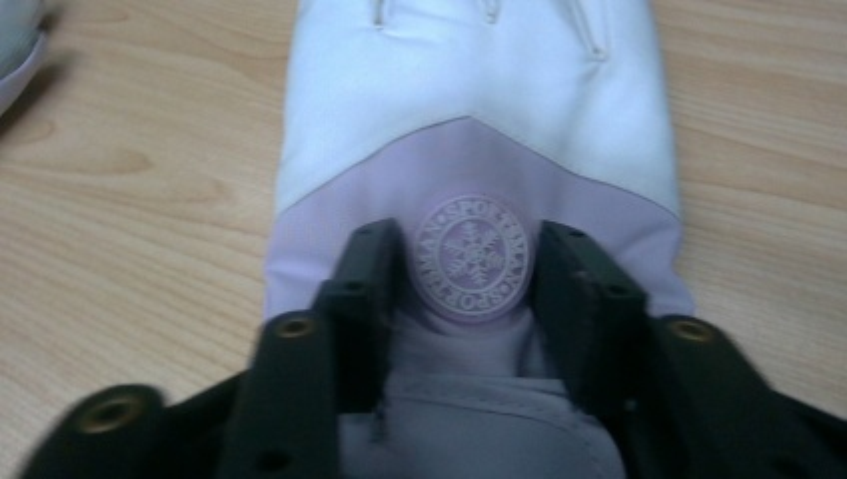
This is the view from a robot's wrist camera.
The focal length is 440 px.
Q1. With depth measured from the camera, does `depth(the round embossed badge) < depth(the glove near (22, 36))` hold?
A1. yes

Q2. If the image were flipped so that left becomes right, which side of the round embossed badge would the glove be on, left or right?
A2. right

Q3. In a nearest-first ordering of the round embossed badge and the glove by distance from the camera, would placing the glove second be correct or wrong?
A3. correct

Q4. Which is safer from a crop that removes the top part of the photo, the round embossed badge or the glove?
A4. the round embossed badge

Q5. Which horizontal direction in the camera image points from the glove toward the round embossed badge: left or right?
A5. right

